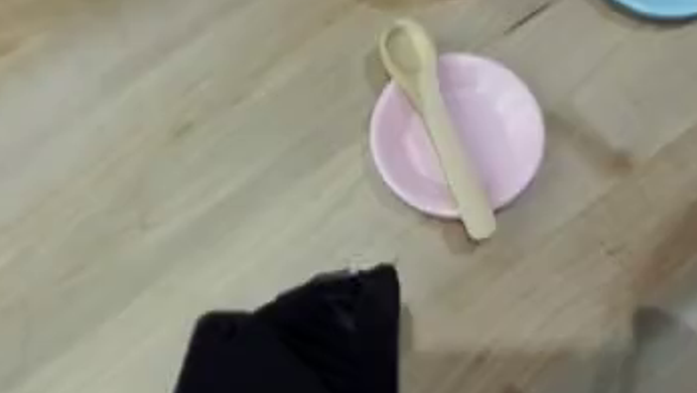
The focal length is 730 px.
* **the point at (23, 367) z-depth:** 33.1 centimeters
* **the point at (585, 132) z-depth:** 33.9 centimeters
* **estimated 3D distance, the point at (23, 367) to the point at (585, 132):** 27.5 centimeters
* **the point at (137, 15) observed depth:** 38.2 centimeters
